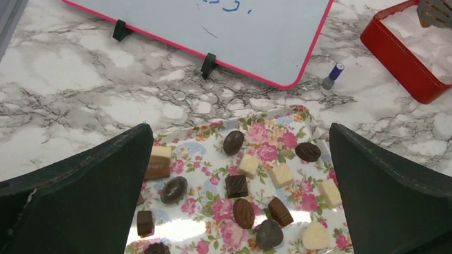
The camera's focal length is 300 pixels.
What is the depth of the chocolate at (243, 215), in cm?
35.0
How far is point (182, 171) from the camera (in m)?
0.388
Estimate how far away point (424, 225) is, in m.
0.068
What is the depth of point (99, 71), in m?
0.448
